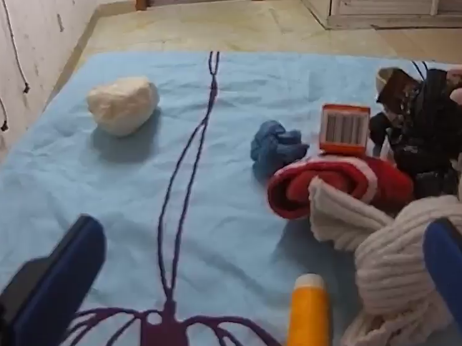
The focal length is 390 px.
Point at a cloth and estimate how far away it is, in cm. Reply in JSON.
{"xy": [373, 181], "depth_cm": 16.7}
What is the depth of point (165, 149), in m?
0.262
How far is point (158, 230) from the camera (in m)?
0.201
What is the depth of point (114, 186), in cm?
23.0
